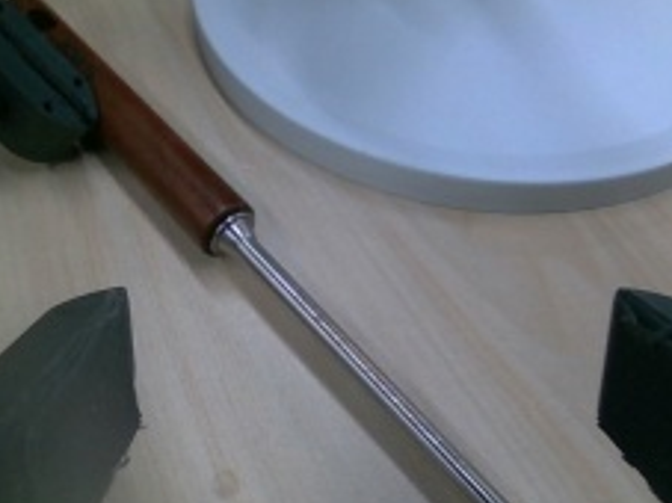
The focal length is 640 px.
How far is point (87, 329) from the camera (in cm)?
8.3
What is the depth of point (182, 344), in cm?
15.8
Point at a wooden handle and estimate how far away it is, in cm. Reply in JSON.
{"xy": [196, 199], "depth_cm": 16.8}
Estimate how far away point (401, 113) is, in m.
0.185
